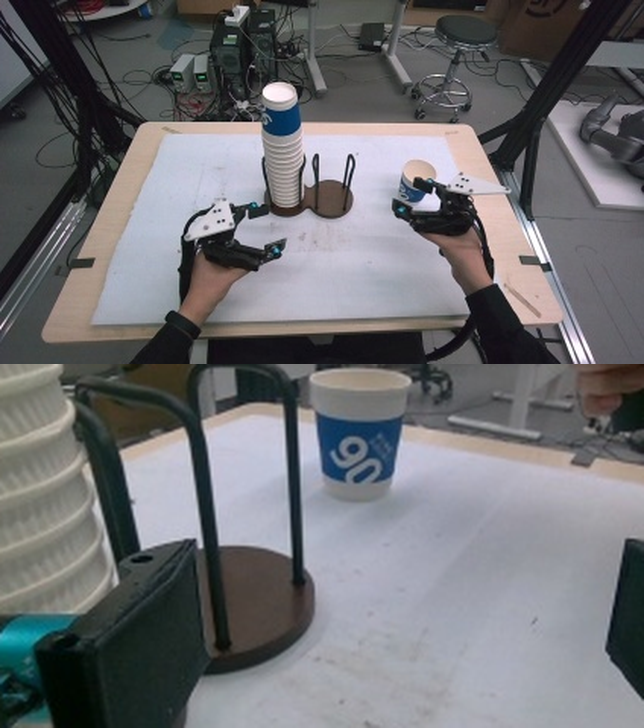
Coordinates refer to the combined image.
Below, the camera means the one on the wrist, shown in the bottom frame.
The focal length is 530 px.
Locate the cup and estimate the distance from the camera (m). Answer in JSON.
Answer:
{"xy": [360, 430], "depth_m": 0.397}

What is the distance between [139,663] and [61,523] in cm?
11.0

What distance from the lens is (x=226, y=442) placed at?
567 mm

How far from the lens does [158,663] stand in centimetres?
8.2

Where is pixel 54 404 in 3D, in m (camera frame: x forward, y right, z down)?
(0.164, -0.080, -0.042)

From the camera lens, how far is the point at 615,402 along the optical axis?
321mm

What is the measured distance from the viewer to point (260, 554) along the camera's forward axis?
0.335 m

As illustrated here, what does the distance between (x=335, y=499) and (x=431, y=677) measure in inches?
8.53

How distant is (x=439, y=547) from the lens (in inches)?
14.43

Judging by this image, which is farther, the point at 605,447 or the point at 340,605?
the point at 605,447

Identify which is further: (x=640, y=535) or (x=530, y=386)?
(x=530, y=386)

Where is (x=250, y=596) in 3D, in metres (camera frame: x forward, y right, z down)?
(0.297, -0.039, 0.028)

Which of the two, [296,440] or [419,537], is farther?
[419,537]

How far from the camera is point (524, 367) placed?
2.511 m

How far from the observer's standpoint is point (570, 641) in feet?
0.903

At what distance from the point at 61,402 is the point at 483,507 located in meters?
0.330

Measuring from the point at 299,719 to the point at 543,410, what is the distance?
3246mm

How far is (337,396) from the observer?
15.33 inches
